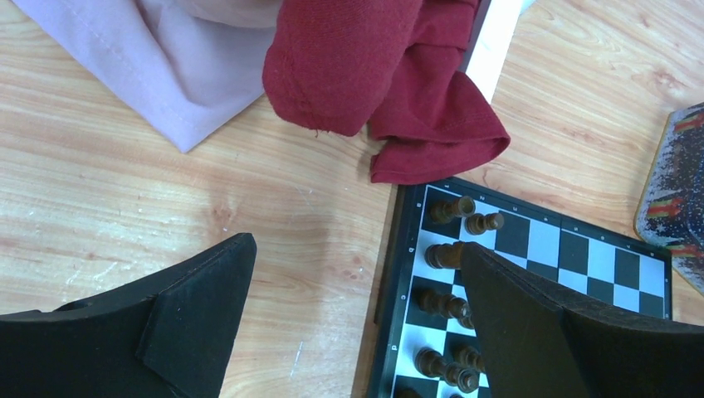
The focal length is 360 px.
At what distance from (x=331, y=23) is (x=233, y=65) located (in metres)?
0.140

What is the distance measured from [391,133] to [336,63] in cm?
12.2

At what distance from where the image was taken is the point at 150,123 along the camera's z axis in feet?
0.666

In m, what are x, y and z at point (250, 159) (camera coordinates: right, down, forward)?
(-0.069, -0.028, 0.230)

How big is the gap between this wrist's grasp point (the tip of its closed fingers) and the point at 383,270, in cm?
10.5

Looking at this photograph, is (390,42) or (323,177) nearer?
(390,42)

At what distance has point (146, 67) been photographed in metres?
0.192

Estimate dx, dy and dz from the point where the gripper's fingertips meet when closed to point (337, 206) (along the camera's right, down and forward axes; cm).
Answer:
(-1.4, -1.6, 9.6)

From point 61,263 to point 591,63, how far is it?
467mm

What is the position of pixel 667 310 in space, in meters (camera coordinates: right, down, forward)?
(0.278, 0.097, 0.318)

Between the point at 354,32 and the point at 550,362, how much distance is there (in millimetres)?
98

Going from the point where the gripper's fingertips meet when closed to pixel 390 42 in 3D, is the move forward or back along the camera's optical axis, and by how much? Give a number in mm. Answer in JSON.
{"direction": "back", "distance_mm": 41}

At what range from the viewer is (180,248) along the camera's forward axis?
0.209 metres

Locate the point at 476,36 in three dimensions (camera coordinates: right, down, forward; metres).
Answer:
(0.094, -0.132, 0.282)

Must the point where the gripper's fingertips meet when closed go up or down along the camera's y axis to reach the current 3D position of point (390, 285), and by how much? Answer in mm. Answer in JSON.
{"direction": "down", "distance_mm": 36}

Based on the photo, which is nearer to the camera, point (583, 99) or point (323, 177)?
point (323, 177)

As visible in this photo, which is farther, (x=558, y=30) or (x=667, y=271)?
(x=558, y=30)

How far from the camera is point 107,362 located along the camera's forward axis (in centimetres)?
6.3

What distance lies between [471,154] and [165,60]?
7.69 inches

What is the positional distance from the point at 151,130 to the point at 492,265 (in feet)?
0.669

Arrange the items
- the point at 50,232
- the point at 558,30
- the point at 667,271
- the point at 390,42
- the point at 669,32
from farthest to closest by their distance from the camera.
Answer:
the point at 669,32 > the point at 558,30 > the point at 667,271 > the point at 50,232 > the point at 390,42

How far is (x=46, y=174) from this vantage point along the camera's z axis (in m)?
0.192

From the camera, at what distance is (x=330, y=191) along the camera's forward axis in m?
0.245

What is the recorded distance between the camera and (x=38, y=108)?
19.5 cm

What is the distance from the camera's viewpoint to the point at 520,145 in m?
0.311

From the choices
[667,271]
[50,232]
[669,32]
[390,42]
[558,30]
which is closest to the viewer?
[390,42]

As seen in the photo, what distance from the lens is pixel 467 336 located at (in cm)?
24.5
